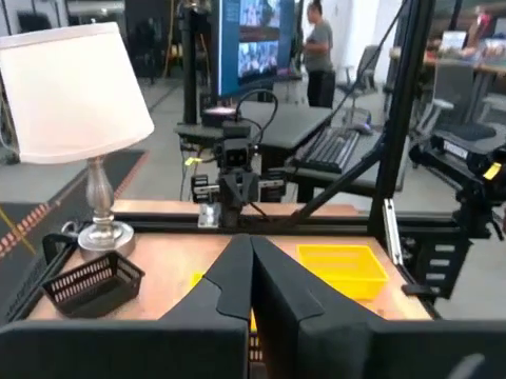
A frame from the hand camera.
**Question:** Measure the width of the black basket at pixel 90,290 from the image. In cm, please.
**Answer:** about 15.7 cm

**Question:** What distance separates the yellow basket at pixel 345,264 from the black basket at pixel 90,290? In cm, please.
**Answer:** about 51.5 cm

